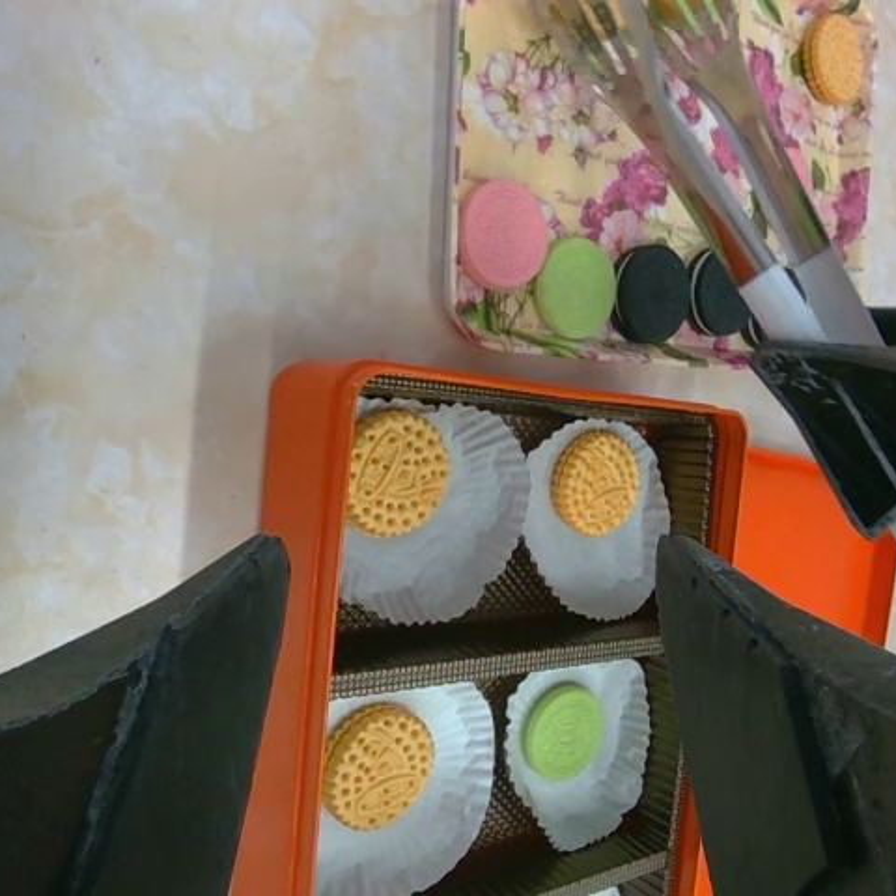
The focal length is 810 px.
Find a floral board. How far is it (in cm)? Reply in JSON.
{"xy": [540, 135], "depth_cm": 34.7}
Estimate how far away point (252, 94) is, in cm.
27.8
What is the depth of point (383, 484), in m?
0.30
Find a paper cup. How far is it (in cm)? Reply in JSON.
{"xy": [392, 859], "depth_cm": 32.1}
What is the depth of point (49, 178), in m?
0.24
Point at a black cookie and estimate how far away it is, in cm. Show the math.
Location: (650, 271)
Edges: (648, 343), (655, 244)
Size in the image = √((655 - 648)² + (343 - 244)²) = 99 px
Actual size ≈ 4.6 cm
Distance = focal length × actual size / size in the image = 810 × 4.6 / 99 = 37.6 cm
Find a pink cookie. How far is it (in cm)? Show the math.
Location: (506, 234)
Edges: (504, 182), (504, 290)
Size in the image = 290 - 182 = 108 px
Actual size ≈ 4.4 cm
Distance = focal length × actual size / size in the image = 810 × 4.4 / 108 = 33.0 cm
